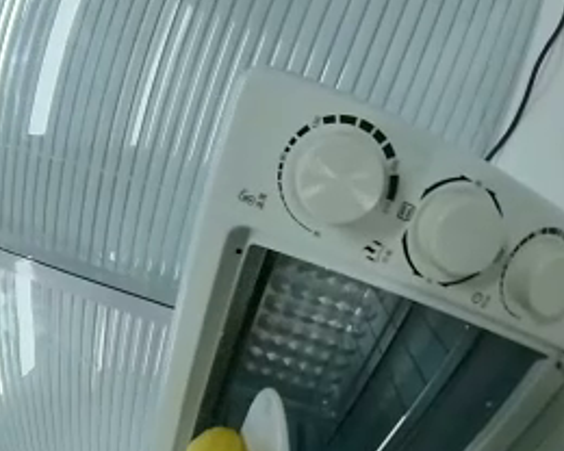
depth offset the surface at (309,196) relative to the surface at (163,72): -0.263 m
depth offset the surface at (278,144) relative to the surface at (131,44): -0.254 m
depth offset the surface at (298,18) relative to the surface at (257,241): 0.243 m
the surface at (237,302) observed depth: 0.178 m
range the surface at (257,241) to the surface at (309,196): 0.034 m
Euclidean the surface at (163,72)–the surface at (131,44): 0.064 m
